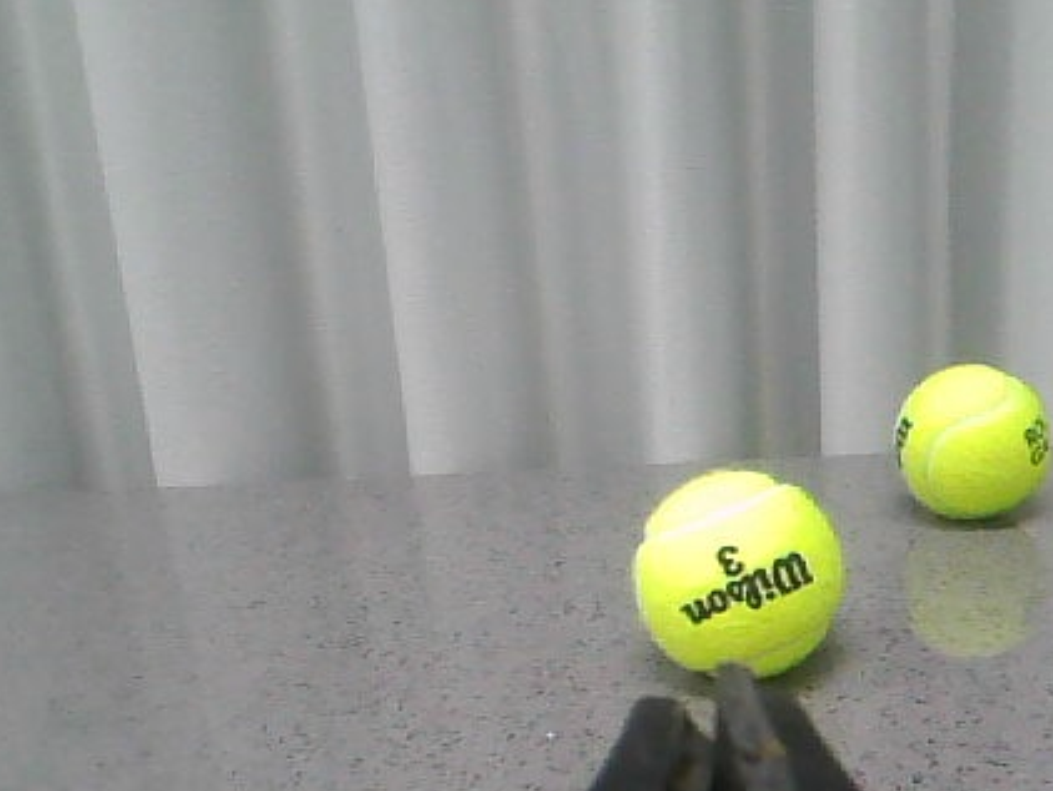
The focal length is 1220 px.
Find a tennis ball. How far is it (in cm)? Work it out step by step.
Location: (742, 575)
Endpoints: (635, 572), (844, 572)
Size in pixels = 844 - 635 = 209 px
True size ≈ 6.7 cm
Distance from the camera = focal length * true size / size in pixels = 1220 * 6.7 / 209 = 39.1 cm
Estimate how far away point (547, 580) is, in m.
0.510
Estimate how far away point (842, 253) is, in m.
0.637
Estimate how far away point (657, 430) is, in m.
0.672
